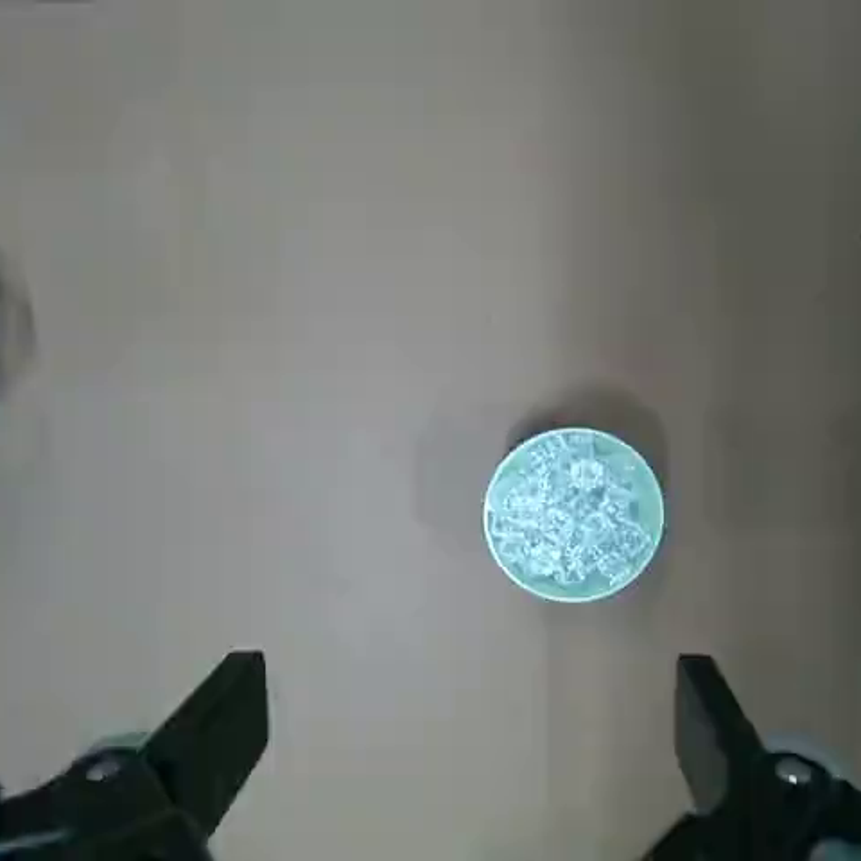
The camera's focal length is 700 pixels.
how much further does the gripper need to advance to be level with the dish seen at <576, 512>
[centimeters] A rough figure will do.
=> 37 cm.
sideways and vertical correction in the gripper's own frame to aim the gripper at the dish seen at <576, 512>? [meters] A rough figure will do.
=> 0.05 m right, then 0.05 m down.
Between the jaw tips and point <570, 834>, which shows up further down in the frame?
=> Point <570, 834>.
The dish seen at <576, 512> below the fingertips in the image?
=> No.
